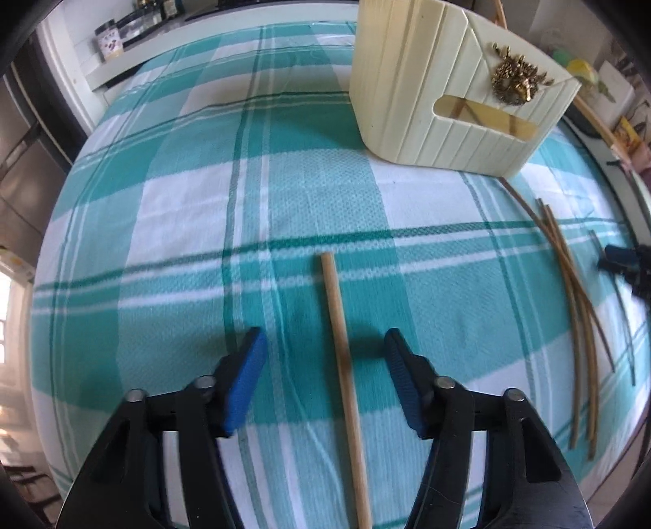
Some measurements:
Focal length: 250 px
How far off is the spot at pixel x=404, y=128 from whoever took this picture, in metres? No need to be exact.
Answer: ~0.14 metres
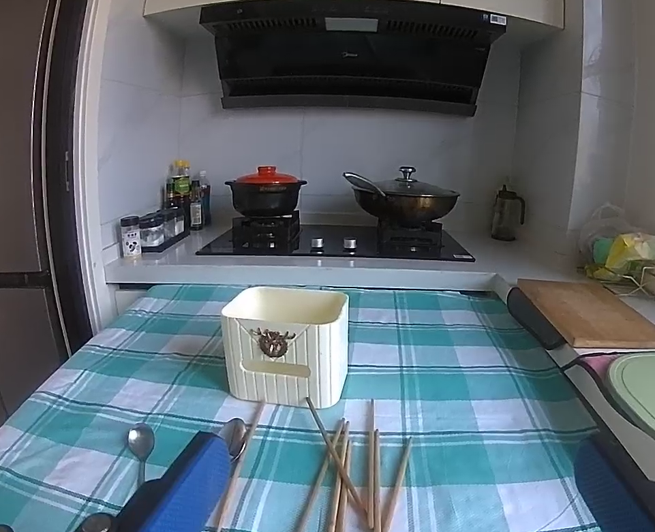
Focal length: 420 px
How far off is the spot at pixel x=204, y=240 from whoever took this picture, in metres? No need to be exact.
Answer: ~1.29 metres
